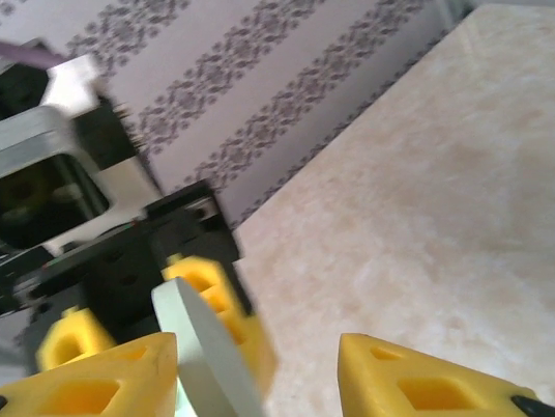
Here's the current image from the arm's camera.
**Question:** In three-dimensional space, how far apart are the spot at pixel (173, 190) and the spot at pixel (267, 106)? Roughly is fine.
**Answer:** I'd say 22 cm.

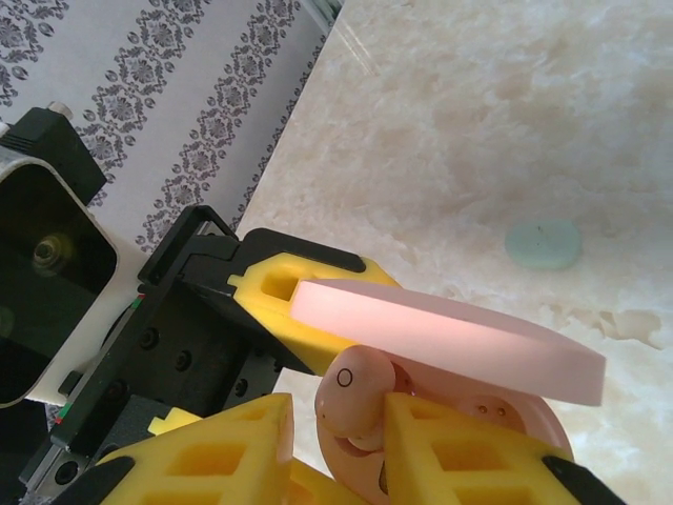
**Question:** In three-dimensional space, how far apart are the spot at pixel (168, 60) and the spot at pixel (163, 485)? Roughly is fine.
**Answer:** I'd say 65 cm.

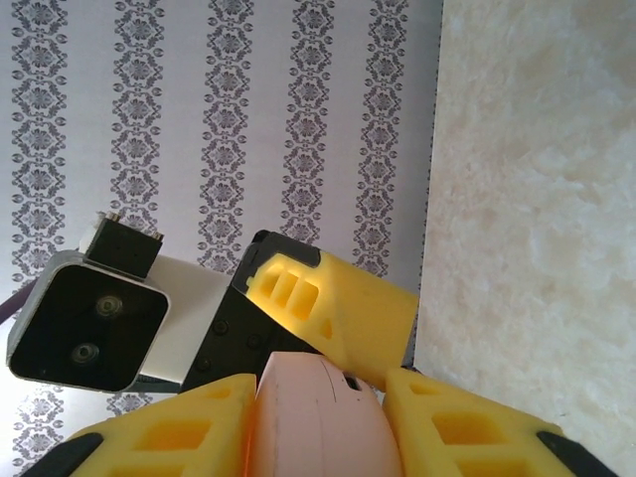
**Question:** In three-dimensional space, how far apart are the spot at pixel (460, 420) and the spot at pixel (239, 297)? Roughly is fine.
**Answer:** I'd say 11 cm.

